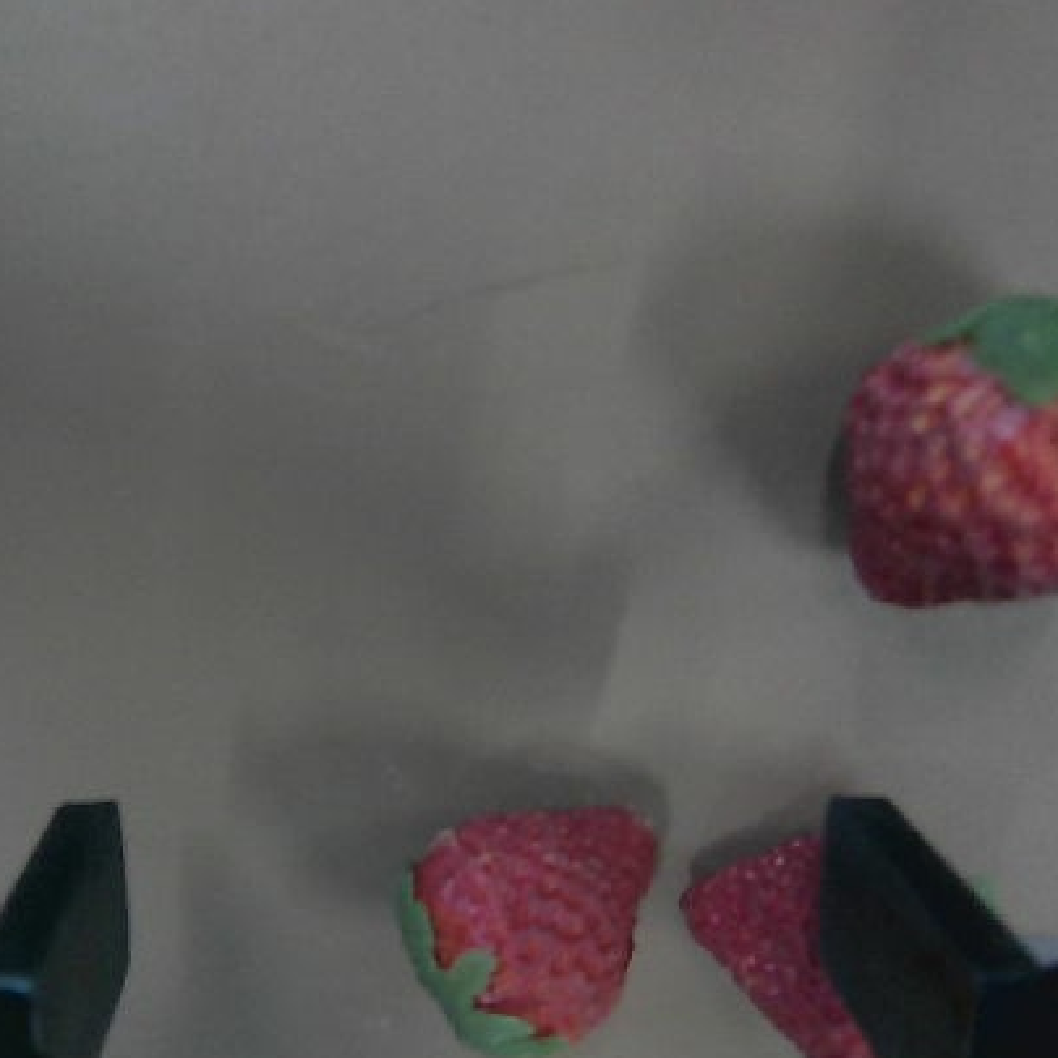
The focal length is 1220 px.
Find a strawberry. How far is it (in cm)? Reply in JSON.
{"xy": [1014, 437], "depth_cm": 11.8}
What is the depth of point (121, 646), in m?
0.163
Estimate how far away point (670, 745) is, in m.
0.166
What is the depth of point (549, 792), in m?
0.170
